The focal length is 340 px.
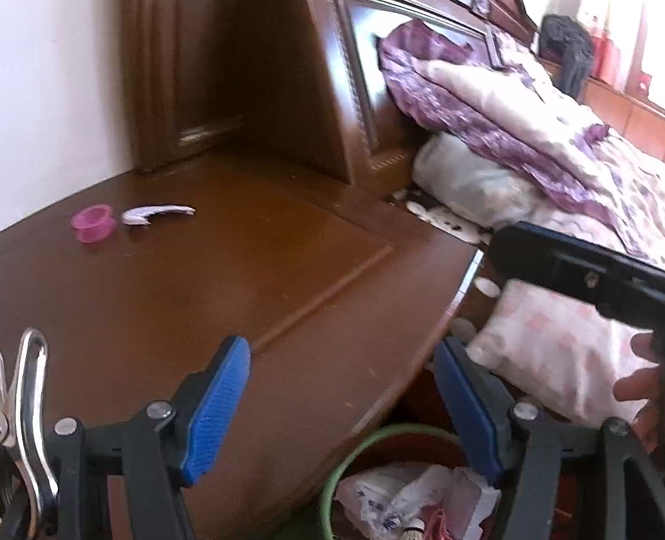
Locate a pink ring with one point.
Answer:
(94,223)

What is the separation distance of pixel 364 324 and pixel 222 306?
0.098 meters

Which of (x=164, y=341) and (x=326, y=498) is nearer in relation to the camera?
(x=164, y=341)

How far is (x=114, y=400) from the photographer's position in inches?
6.33

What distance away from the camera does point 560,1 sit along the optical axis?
1.698 metres

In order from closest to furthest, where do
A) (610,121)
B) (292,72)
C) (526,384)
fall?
(526,384) < (292,72) < (610,121)

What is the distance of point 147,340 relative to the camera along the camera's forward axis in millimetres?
197

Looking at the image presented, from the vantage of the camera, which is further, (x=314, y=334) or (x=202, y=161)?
(x=202, y=161)

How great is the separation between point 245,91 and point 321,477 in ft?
1.515

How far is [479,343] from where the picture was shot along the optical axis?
0.952 ft

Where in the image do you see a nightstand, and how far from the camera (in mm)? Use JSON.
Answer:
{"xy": [220, 296], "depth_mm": 235}

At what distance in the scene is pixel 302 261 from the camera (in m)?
0.272

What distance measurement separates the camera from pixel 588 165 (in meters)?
0.370

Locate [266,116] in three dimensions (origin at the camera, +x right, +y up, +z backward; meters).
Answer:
(-0.090, 0.205, -0.424)

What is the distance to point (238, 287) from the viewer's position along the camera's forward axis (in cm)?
24.4

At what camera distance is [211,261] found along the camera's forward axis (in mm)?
263

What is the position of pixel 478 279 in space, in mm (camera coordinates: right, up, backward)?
(172, -13, -378)

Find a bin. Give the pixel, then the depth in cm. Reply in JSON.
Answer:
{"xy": [337, 502], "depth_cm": 37.1}

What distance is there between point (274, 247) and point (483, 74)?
446mm

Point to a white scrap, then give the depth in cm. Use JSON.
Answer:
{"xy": [158, 212], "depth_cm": 30.7}

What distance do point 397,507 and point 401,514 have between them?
0.041ft
